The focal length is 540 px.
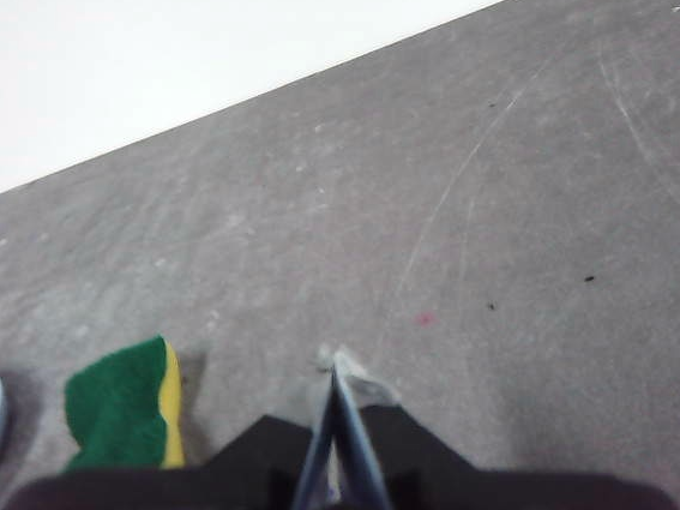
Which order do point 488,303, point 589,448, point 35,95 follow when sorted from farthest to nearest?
point 35,95
point 488,303
point 589,448

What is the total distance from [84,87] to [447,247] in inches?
25.29

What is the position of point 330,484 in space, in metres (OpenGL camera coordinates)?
(-0.003, -0.067, -0.158)

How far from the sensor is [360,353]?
1.021 feet

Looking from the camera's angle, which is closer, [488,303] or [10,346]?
[488,303]

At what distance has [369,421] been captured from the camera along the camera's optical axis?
0.093m

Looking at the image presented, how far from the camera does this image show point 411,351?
0.298 m

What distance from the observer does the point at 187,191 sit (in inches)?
23.31

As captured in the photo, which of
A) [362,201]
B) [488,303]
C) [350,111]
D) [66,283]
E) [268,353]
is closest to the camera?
[488,303]

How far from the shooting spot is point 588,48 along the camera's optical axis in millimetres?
511

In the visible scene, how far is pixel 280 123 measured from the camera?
660 millimetres

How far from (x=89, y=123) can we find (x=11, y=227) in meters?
0.193

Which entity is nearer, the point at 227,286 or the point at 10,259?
the point at 227,286

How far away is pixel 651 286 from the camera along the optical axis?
0.906ft

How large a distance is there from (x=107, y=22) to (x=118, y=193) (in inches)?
9.55

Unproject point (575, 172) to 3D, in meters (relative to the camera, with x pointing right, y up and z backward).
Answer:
(0.159, 0.056, -0.371)

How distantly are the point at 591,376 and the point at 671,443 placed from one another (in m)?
0.042

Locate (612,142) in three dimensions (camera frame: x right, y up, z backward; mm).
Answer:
(190, 79, -382)

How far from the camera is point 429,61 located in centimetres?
63.7

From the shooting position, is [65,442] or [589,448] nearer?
[589,448]

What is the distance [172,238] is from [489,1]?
0.521 metres

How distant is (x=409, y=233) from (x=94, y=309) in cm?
27.8

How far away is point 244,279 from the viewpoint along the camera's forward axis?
16.31 inches
